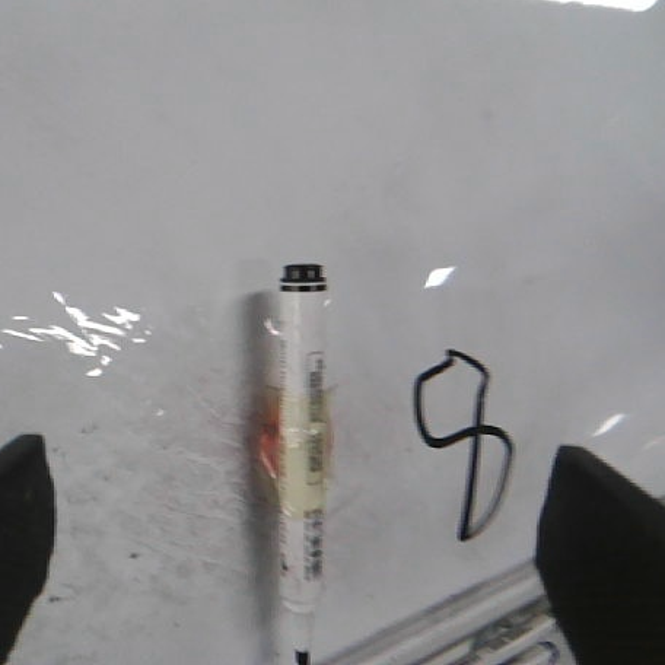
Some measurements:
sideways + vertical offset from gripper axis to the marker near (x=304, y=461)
right: 2 millimeters, down: 69 millimeters

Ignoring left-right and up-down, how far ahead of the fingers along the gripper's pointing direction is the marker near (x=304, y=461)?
110 millimeters

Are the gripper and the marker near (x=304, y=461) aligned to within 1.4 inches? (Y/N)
N

